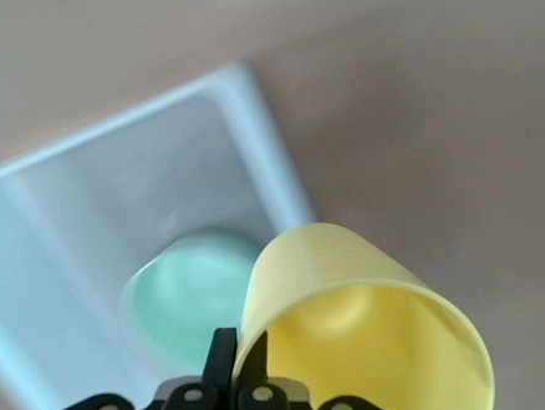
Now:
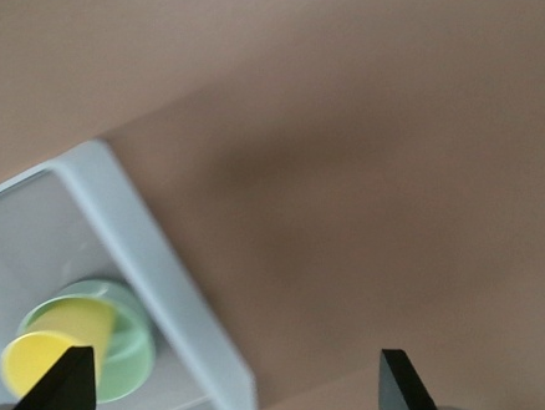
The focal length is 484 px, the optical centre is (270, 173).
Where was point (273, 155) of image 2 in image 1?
[442, 105]
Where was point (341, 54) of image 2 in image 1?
out of view
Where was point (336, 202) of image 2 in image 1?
[509, 170]
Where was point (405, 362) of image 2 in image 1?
on the gripper
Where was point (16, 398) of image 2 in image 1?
[101, 355]
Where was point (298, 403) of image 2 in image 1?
hidden
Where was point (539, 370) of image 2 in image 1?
out of view
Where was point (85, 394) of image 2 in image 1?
on the gripper
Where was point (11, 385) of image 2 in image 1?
[122, 353]
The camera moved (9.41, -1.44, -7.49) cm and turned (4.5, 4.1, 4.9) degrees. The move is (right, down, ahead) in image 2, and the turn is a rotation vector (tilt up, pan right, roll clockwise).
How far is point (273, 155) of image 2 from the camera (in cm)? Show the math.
Match in image 1: (442, 105)
Lens distortion: small
Corrected for the turn = (442, 105) rotated by (-4.5, -4.1, -4.9) degrees = (398, 132)
Parallax in x = 398 - 273 = 125 px
Pixels from centre = 398 - 270 = 128 px
Depth = (focal length * move right - pixels from centre * move ahead) / parallax = (484 * 9.41 - 128 * (-7.49)) / 125 = (4554.44 - (-958.72)) / 125 = 5513.16 / 125 = 44.1 cm
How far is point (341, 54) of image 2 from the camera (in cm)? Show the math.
Match in image 1: out of view, so can't triangulate
Depth ~ 40.4 cm
